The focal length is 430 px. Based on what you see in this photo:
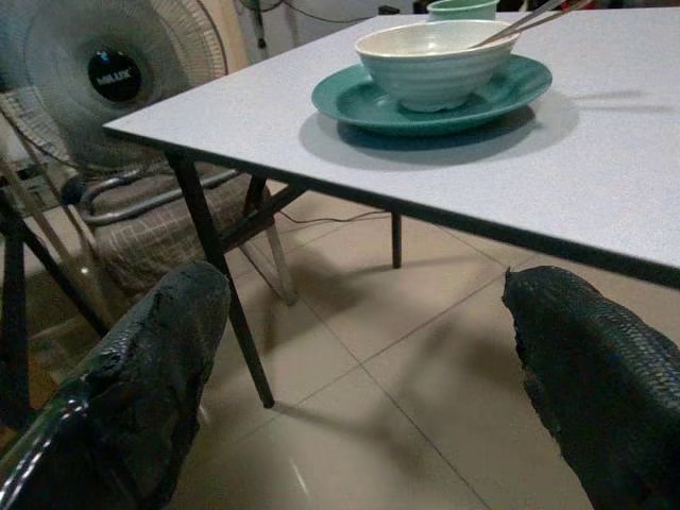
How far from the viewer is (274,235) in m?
1.003

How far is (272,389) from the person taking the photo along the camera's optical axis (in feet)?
3.204

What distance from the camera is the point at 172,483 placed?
0.071 m

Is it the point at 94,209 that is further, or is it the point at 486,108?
the point at 94,209

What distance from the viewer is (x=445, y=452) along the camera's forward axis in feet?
2.721

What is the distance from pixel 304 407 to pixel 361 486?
199 millimetres

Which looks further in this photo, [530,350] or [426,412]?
[426,412]

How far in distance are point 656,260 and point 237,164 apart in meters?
0.338

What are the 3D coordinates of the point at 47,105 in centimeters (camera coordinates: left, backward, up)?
(58.7, -85.6, 29.1)

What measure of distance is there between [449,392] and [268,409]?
0.394 meters

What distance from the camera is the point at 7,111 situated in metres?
0.826

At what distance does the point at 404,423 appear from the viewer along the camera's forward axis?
875mm

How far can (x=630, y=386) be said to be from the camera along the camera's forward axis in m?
0.062

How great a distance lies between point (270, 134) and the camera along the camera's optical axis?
1.454ft

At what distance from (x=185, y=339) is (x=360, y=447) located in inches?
34.25

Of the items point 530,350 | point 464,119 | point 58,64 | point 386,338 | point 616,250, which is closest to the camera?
point 530,350

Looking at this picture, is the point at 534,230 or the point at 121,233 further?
the point at 121,233

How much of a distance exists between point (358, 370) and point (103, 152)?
75.5 centimetres

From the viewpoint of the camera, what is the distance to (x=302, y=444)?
0.876 metres

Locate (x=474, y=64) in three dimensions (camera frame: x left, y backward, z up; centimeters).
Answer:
(-11.2, -35.4, 15.5)

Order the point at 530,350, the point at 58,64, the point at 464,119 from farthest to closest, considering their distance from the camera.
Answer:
the point at 58,64 > the point at 464,119 > the point at 530,350

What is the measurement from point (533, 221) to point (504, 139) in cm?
11.9

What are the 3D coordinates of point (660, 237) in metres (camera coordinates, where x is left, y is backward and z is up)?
(-0.177, -0.235, 0.007)
